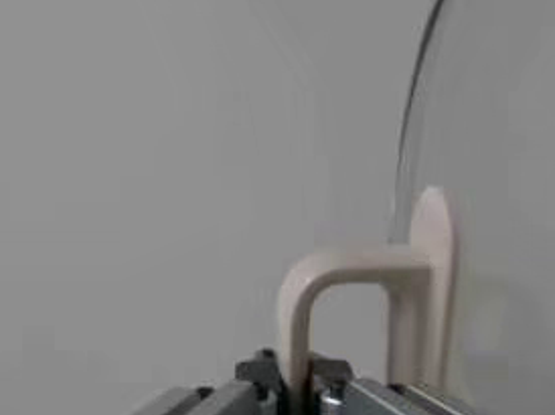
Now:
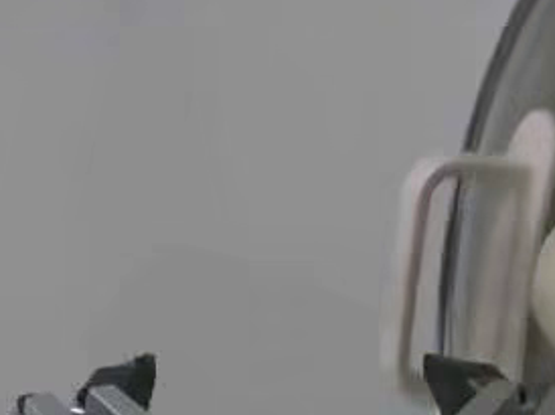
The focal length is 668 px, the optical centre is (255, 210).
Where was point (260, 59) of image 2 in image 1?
out of view
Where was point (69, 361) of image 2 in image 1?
out of view
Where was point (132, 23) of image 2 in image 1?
out of view
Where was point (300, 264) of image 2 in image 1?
out of view
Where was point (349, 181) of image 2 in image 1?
out of view
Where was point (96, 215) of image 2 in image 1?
out of view
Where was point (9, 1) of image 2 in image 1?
out of view
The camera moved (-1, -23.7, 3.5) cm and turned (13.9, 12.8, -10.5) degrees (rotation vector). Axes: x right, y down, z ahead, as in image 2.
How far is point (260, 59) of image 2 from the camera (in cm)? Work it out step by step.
Same point in image 1: out of view, so can't triangulate
Estimated depth ≈ 56.3 cm
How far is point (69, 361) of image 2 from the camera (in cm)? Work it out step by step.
Same point in image 1: out of view, so can't triangulate
Estimated depth ≈ 58.3 cm
